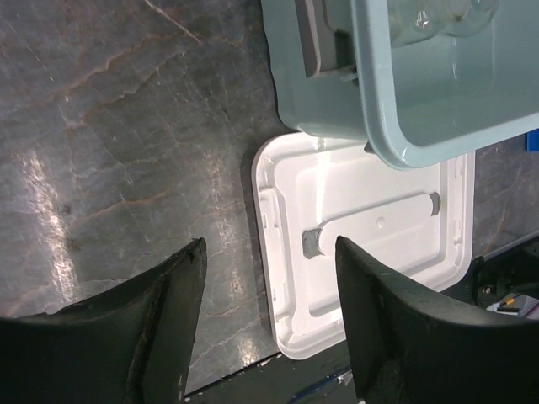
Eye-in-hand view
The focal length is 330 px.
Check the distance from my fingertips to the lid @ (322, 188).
Around 180 millimeters.
